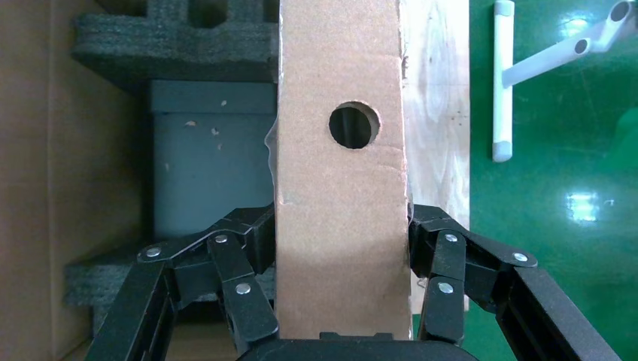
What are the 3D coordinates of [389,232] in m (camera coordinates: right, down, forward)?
(0.026, 0.018, 0.127)

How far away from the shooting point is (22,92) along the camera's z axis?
28.3 centimetres

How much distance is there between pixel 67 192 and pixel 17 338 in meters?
0.13

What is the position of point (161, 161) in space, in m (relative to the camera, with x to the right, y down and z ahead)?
(-0.207, -0.030, 0.424)

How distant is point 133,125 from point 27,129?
0.484ft

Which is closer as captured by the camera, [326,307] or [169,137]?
[326,307]

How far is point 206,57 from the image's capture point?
1.146 feet

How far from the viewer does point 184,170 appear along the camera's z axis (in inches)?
16.85

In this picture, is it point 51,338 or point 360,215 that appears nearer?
point 360,215

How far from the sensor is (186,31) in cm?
33.9

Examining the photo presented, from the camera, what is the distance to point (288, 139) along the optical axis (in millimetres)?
127

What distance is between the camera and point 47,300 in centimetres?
30.9

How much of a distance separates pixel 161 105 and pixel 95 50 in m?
0.09

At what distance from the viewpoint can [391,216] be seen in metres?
0.13

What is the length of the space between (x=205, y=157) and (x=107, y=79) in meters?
0.14

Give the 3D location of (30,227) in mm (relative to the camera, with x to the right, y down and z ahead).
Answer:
(-260, 39, 290)

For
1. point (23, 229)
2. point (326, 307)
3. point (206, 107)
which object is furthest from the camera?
point (206, 107)

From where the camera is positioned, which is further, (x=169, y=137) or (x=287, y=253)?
(x=169, y=137)

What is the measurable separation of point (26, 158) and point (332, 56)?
308 millimetres

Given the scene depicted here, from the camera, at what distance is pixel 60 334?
0.32m

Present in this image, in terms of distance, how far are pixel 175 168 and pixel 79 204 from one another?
113mm

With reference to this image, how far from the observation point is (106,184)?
0.38 metres

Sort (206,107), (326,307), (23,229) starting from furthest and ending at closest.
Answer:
(206,107), (23,229), (326,307)
